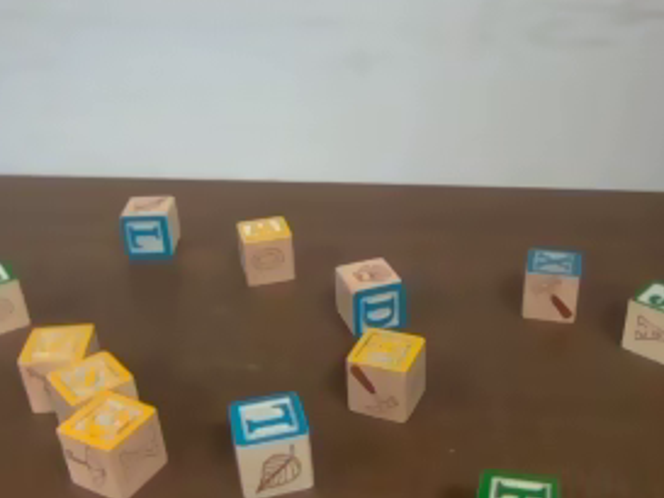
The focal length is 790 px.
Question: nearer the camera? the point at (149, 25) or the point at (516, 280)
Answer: point at (516, 280)

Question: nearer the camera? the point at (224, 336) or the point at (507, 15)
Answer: point at (224, 336)

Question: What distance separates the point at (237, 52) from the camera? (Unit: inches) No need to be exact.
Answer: 24

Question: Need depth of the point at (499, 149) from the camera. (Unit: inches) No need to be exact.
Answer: 24

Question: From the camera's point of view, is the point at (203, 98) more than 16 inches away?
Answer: yes

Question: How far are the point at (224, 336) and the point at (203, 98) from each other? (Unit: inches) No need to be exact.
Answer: 10

